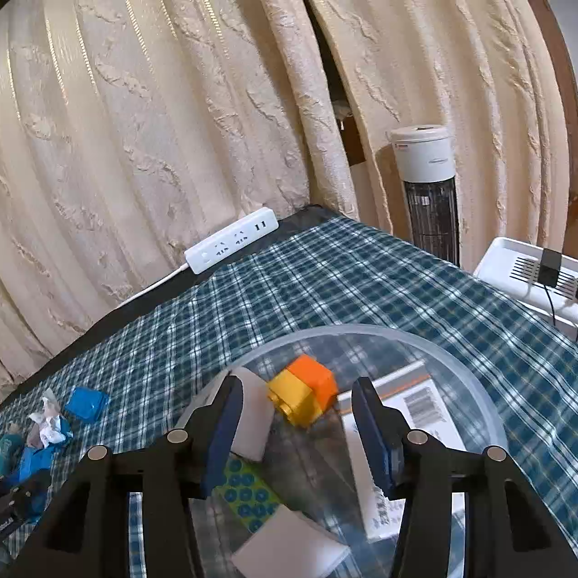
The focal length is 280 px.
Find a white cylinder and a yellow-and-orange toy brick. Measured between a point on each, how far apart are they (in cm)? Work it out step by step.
White cylinder: pixel (425, 157), depth ~ 40.6 cm
Yellow-and-orange toy brick: pixel (303, 390), depth ~ 18.5 cm
Difference in the image plane ~ 39.3 cm
Depth difference = 40.6 - 18.5 = 22.1 cm
Total distance = sqrt(difference in the image plane**2 + depth difference**2) = sqrt(39.3**2 + 22.1**2) = 45.1 cm
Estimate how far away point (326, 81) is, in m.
0.367
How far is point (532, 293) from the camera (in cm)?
34.0
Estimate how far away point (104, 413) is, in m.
0.282
